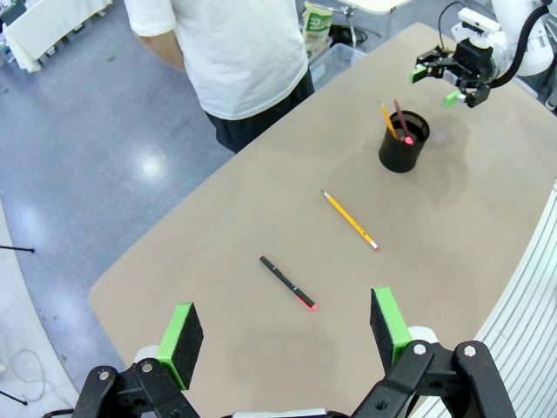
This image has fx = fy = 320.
Looking at this photo, what's the depth of point 445,242 (m)?
Answer:
0.550m.
Looking at this photo, what's the depth of point 128,254 (m)?
Answer:
0.600m.
Depth to point 155,259, please. Answer in m.
Answer:
0.591m.
How far back is point 77,182 relative to point 246,241, as seen by the camera (m)?
Answer:
1.265m.
Roughly how far is point 128,254 from point 52,198 in the actual scene (m)?
Answer:
1.803m.
